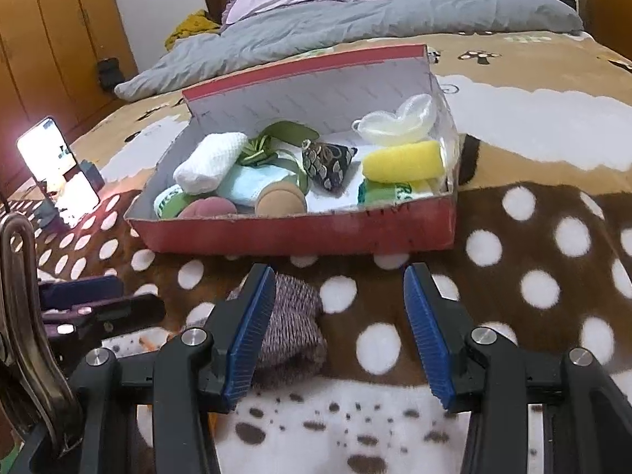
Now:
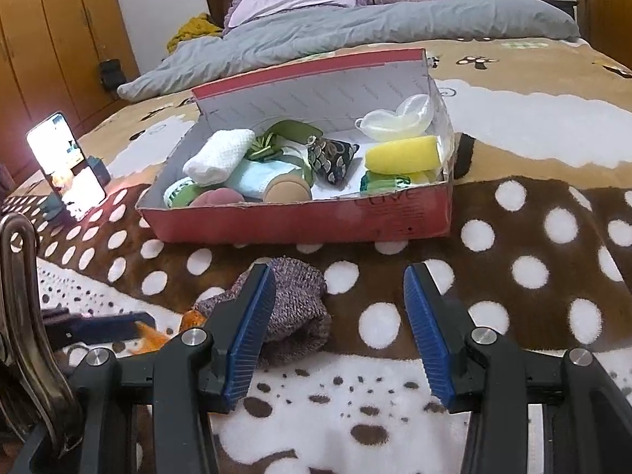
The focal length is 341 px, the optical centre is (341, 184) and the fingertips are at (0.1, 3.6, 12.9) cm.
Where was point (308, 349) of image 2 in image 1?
[302, 374]
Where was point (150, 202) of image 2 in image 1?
[139, 211]
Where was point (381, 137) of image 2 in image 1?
[380, 141]
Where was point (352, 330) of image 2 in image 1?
[349, 353]
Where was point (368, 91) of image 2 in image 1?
[366, 90]
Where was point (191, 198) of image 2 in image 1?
[180, 208]
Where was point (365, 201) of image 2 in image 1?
[362, 214]
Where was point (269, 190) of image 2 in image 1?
[261, 199]
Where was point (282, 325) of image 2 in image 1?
[274, 353]
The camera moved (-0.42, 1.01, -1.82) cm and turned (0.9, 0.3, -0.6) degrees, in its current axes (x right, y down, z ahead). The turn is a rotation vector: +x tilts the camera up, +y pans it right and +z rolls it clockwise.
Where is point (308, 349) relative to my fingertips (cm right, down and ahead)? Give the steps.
In image 1: (302, 374)
Lens distortion: too large to triangulate
Depth ≈ 18.2 cm
Right of the camera ≈ -2.0 cm
Down from the camera ≈ 9.6 cm
From the fingertips = (right, down, depth) - fingertips = (-2.0, 9.6, 18.2) - (0.1, 3.6, 12.9) = (-2.1, 6.0, 5.3) cm
Between the fingers? no
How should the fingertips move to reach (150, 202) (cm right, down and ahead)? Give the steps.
In image 1: (139, 211)
Lens distortion: too large to triangulate
Depth ≈ 29.8 cm
Right of the camera ≈ -19.0 cm
Down from the camera ≈ 1.7 cm
From the fingertips = (right, down, depth) - fingertips = (-19.0, 1.7, 29.8) - (0.1, 3.6, 12.9) = (-19.1, -1.9, 16.9) cm
Between the fingers? no
